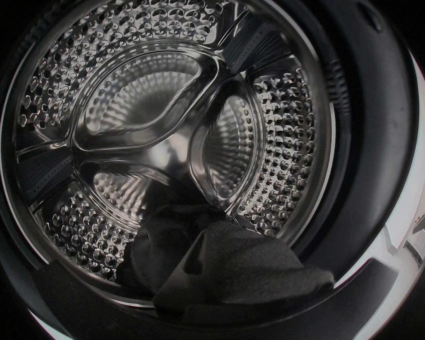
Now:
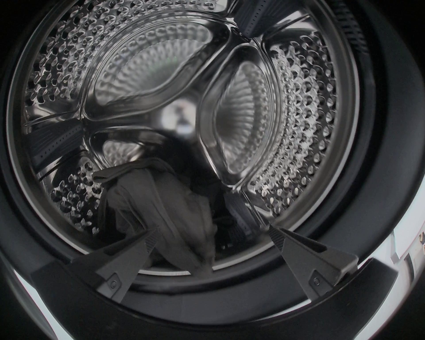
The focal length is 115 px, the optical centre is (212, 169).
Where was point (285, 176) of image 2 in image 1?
[271, 200]
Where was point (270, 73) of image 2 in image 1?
[253, 105]
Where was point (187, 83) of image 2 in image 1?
[179, 118]
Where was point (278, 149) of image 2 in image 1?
[262, 175]
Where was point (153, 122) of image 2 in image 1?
[148, 156]
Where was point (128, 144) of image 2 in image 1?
[120, 176]
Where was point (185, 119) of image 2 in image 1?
[177, 152]
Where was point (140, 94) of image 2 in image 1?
[134, 127]
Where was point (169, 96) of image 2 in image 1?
[163, 131]
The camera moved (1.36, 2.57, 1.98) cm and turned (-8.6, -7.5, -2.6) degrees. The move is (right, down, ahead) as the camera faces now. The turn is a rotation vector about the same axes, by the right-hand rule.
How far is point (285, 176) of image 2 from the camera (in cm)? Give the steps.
In image 1: (271, 200)
Lens distortion: too large to triangulate
Depth ~ 22.7 cm
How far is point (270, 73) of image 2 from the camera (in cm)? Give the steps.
In image 1: (253, 105)
Lens distortion: too large to triangulate
Depth ~ 19.3 cm
